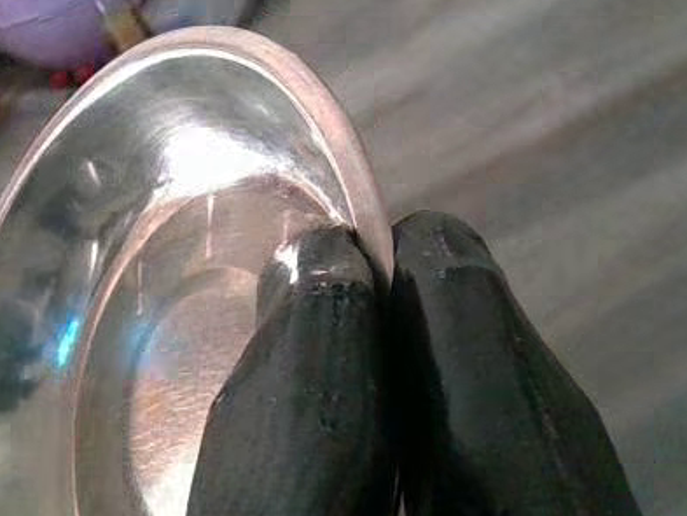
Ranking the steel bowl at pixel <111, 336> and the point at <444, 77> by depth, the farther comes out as the point at <444, 77>.
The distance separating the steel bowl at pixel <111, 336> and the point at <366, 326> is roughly 130mm.
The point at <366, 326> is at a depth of 73mm.
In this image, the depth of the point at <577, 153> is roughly 233mm.
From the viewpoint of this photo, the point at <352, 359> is 69mm away.
